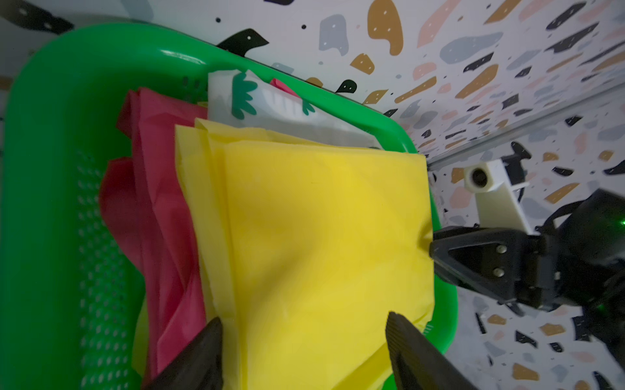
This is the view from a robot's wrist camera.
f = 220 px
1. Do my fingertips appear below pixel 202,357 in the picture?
No.
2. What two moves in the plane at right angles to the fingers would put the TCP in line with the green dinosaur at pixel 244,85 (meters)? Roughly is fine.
0.04 m left / 0.09 m up.
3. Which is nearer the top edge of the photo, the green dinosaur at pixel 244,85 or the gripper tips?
The green dinosaur at pixel 244,85.
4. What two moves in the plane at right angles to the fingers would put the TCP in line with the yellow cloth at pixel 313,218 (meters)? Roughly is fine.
0.00 m right / 0.02 m up.
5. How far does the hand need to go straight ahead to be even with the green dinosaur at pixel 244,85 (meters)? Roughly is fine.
~0.09 m.
